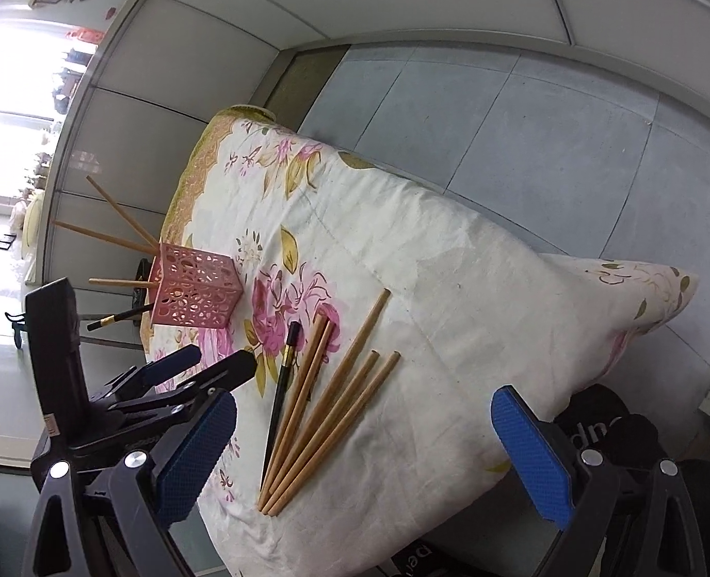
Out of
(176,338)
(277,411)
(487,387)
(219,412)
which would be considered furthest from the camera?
(176,338)

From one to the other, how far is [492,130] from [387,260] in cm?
45.8

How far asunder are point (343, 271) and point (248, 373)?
0.349 ft

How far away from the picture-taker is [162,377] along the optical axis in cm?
22.1

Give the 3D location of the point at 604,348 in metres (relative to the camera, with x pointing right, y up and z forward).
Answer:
(0.132, -0.030, 0.128)

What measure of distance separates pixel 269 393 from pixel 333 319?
117mm

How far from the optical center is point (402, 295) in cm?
20.2

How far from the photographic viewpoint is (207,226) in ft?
1.560

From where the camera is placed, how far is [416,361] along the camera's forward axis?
0.189 m

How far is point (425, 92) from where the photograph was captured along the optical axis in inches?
24.11

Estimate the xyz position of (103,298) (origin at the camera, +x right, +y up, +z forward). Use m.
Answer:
(-1.081, -0.025, 1.050)

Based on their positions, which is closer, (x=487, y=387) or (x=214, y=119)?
(x=487, y=387)

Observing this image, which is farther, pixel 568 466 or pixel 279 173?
pixel 279 173

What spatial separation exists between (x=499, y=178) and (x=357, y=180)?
1.166 feet

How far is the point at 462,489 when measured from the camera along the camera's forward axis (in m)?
0.157

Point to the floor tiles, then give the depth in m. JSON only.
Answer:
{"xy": [551, 132], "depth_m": 0.421}

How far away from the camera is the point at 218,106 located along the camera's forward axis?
1.017 m

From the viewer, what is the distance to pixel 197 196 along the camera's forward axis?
1.801ft
